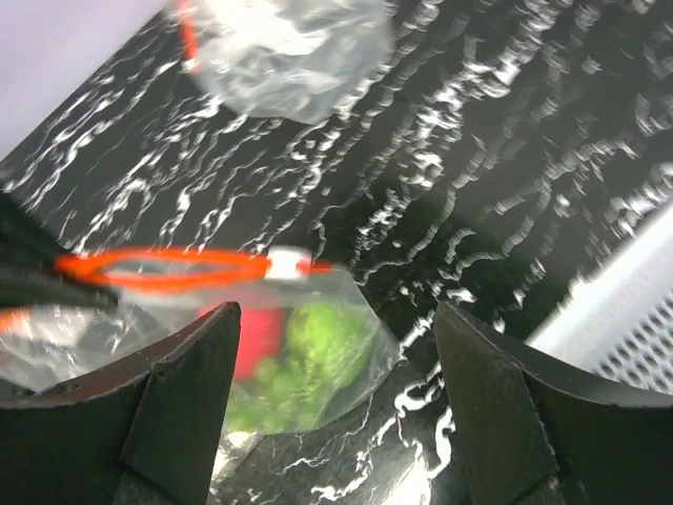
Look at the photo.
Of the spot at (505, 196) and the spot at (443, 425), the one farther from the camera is the spot at (505, 196).
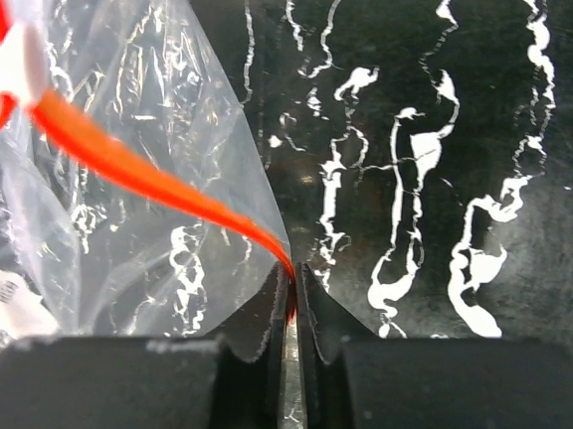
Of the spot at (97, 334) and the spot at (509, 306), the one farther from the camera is the spot at (97, 334).
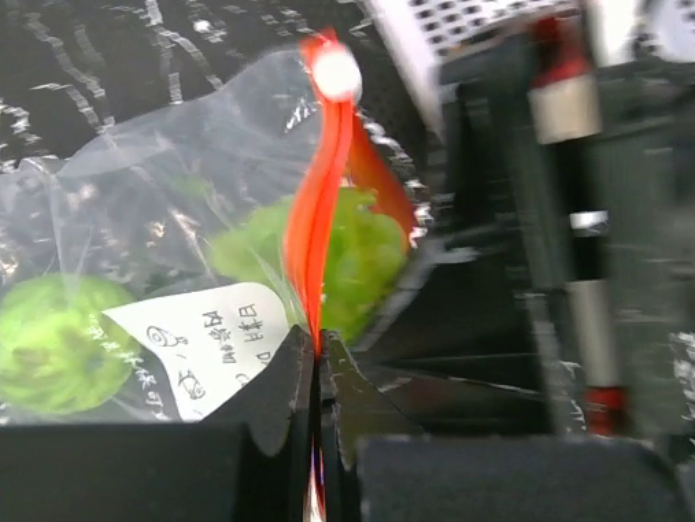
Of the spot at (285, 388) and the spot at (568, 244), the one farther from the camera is the spot at (568, 244).
